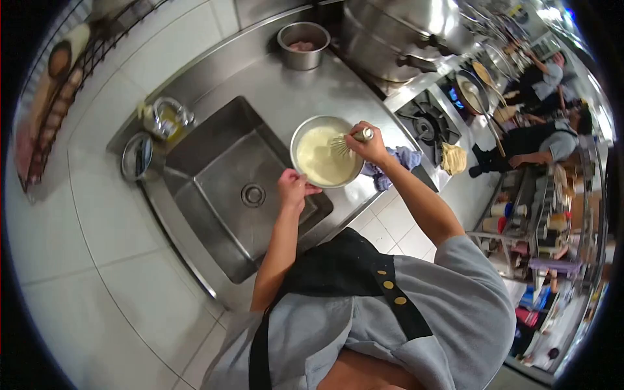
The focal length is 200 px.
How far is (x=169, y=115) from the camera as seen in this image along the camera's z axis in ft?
1.572

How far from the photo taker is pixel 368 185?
2.036 ft

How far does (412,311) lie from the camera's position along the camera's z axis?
188 millimetres

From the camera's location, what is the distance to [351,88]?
65.4cm

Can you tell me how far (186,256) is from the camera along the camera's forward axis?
0.522 meters

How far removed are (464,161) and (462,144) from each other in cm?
15.1

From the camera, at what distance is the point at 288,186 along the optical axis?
472mm

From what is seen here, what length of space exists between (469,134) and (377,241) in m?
1.025

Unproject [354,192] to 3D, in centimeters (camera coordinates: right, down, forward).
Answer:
(12.9, 0.9, 62.2)

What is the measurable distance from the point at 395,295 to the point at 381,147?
0.332 m

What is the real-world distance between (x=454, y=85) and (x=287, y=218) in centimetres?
110.9

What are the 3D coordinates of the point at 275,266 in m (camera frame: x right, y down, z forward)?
(-0.079, 0.161, 0.396)

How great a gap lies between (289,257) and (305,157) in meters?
0.284

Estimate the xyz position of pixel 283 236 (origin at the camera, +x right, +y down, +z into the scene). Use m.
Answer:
(-0.066, 0.103, 0.433)

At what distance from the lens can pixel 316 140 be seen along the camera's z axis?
576 mm

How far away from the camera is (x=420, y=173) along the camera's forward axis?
2.453 ft

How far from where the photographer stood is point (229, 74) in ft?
1.970
